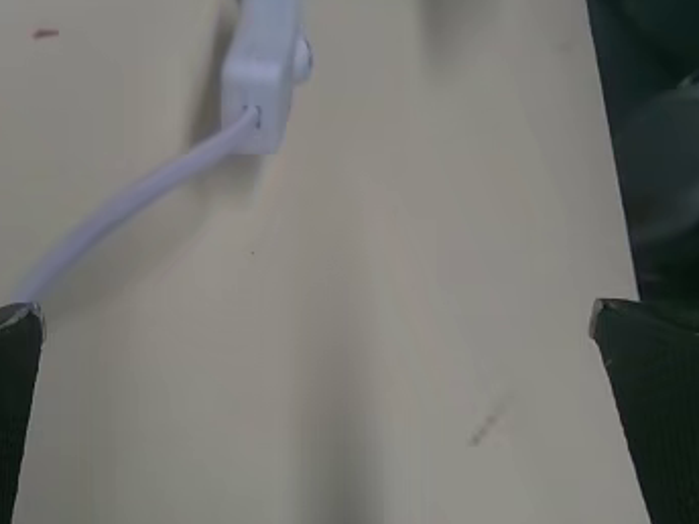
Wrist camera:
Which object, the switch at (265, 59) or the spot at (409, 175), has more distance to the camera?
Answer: The spot at (409, 175)
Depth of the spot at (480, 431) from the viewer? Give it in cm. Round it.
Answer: About 19 centimeters
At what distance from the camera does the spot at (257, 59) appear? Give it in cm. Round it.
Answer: About 18 centimeters
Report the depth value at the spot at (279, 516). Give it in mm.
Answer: About 165 millimeters
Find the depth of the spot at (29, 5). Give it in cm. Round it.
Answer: About 21 centimeters
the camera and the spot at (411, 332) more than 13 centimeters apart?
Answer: Yep
